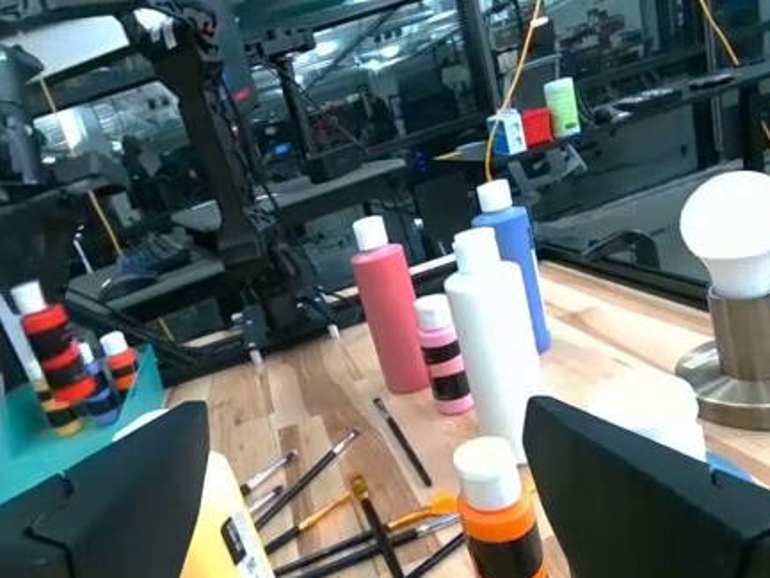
[request] If the camera's view of one object were obstructed by the other after lining them up, which would be doing the obstructing, the orange-and-black striped bottle at (495, 500) or the pink bottle at (385, 283)?
[reply] The orange-and-black striped bottle.
[request] Would the pink bottle at (385, 283) need a longer hook than the orange-and-black striped bottle at (495, 500) to pull it in to the camera?
[reply] Yes.
[request] When handing tools across in bottom-to-top image order, which of the orange-and-black striped bottle at (495, 500) or the pink bottle at (385, 283) passes over first?
[reply] The orange-and-black striped bottle.
